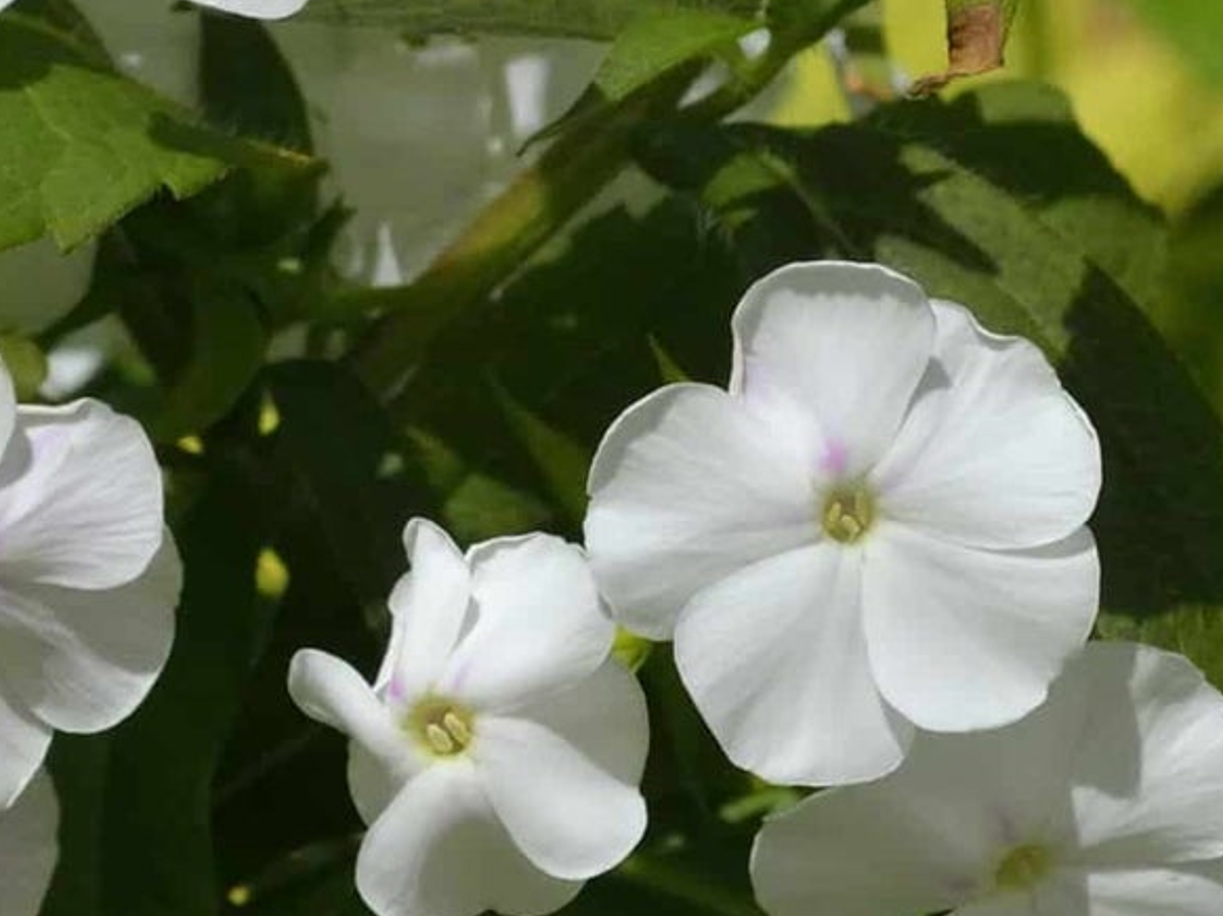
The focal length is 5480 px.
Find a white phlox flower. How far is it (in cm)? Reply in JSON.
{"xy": [854, 526], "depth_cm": 27.0}
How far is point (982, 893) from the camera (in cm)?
27.5
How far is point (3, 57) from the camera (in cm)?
27.8
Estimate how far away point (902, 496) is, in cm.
26.8
